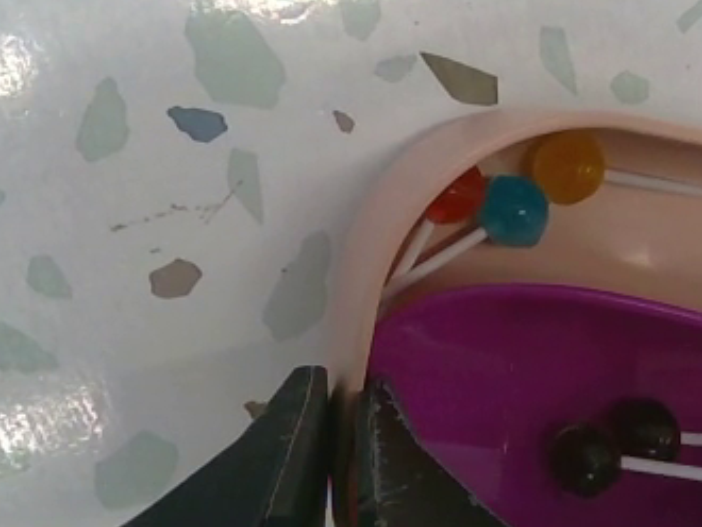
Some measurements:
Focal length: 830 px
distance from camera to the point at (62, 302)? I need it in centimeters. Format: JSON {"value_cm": 16.7}
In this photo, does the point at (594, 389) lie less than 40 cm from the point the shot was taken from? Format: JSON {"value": true}
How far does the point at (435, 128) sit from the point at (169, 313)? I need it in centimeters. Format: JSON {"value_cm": 6.6}
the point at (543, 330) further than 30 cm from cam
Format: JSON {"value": false}
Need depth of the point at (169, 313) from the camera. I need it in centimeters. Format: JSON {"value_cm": 17.1}
